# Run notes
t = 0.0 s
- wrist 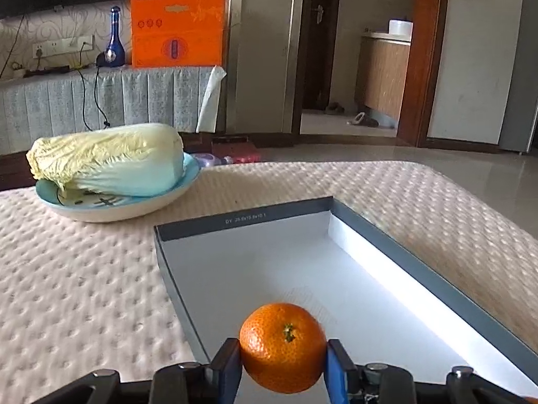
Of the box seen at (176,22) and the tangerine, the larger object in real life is the box.
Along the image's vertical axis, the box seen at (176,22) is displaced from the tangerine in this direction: up.
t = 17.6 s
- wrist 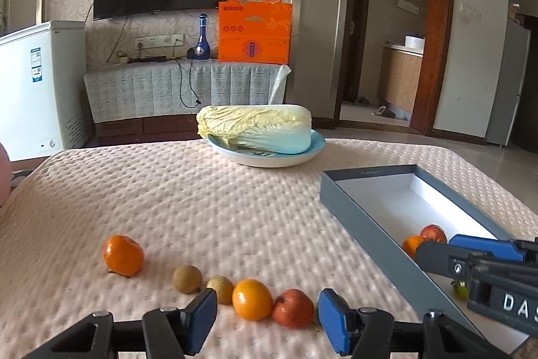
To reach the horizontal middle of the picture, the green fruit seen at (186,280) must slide right.
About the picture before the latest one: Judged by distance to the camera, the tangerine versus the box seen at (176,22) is closer.
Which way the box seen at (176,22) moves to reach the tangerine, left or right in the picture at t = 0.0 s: right.
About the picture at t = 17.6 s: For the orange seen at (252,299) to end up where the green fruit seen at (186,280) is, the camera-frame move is 57 mm to the left, 10 mm up and 20 mm forward.
